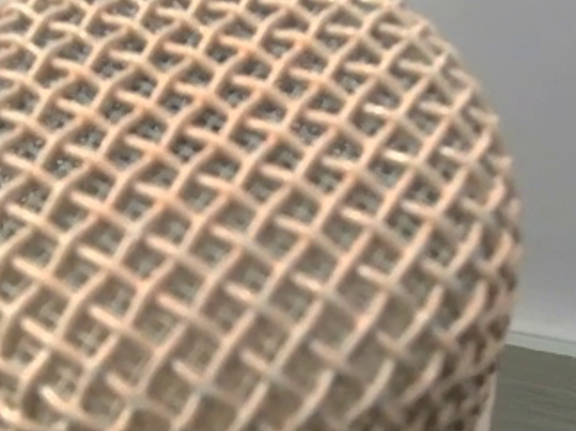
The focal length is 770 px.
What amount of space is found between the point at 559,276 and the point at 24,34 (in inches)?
23.75

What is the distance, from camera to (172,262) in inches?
2.06

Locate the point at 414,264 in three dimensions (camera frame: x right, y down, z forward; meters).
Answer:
(0.009, 0.004, 0.056)

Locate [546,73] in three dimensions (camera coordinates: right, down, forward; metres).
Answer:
(0.175, -0.096, 0.548)

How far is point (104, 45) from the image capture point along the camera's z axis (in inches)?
2.38

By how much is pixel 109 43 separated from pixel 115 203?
0.047 feet

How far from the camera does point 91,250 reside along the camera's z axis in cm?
5.3

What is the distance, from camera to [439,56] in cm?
6.4

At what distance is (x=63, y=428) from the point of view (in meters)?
0.05

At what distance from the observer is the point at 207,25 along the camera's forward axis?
0.06 m

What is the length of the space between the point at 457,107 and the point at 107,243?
0.096 feet

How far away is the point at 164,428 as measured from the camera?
0.152ft

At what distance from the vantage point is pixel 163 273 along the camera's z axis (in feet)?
0.17

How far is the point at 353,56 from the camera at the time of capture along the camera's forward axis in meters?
0.06

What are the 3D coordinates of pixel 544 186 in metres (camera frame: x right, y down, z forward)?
(0.188, -0.021, 0.587)
